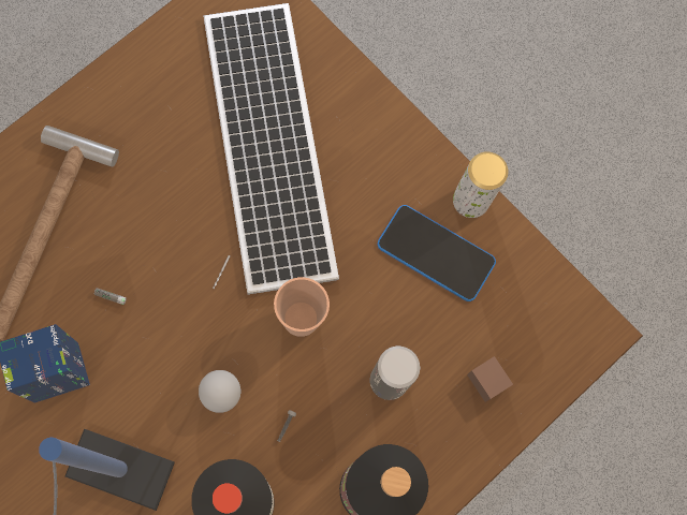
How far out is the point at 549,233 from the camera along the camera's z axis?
7.076 feet

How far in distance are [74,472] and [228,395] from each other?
9.03 inches

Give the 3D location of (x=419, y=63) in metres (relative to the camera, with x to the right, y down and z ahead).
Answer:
(0.171, -0.438, 2.244)

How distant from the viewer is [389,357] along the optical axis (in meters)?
1.236

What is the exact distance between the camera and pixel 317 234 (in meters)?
1.394

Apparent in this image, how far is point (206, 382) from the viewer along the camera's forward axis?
1300mm

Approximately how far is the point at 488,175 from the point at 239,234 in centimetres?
35.6

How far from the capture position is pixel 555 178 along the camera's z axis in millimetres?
2190

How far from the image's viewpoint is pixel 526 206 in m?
2.170

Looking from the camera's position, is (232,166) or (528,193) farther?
(528,193)

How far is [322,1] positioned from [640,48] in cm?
73.2

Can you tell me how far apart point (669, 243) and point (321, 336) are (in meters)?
1.087

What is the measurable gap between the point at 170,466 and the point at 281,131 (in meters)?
0.498

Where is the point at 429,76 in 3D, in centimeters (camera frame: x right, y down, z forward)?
(19.5, -40.8, 223.8)

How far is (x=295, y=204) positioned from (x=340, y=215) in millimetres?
68

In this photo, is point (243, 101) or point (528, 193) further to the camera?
point (528, 193)

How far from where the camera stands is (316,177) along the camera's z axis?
4.657 ft

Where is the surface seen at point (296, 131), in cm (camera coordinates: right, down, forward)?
(-6.8, -18.3, 143.3)

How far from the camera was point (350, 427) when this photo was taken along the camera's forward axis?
1.345 meters

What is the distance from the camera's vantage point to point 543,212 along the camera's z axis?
216.8 centimetres
